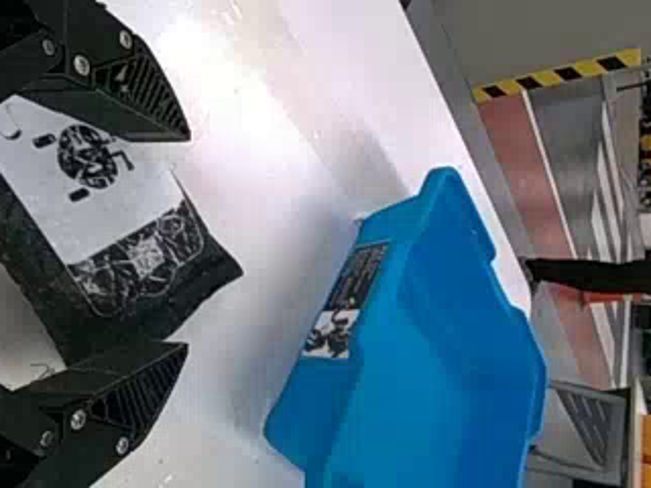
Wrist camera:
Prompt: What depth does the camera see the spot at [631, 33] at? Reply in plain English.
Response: Looking through the camera, the spot at [631, 33] is about 1.9 meters away.

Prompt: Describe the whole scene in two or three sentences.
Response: Two black gripper fingers are on either side of a black and white package on a white surface, with an open blue plastic container nearby. The container has a dark label with a picture on its side. The view is turned sideways, and the background looks like an industrial space with red and grey flooring and a yellow and black striped edge.

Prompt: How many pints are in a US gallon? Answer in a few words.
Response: Eight pints

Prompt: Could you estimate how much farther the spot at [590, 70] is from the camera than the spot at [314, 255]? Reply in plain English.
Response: The spot at [590, 70] sits deeper in the scene than the spot at [314, 255], by 1.7 meters.

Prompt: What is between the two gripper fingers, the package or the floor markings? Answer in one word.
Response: Package

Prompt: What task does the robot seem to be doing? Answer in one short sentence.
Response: It seems to be picking up or putting down a black and white package.

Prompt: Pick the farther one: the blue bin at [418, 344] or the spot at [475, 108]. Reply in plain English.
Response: From the camera's viewpoint, the farther of the blue bin at [418, 344] and the spot at [475, 108] is the spot at [475, 108].

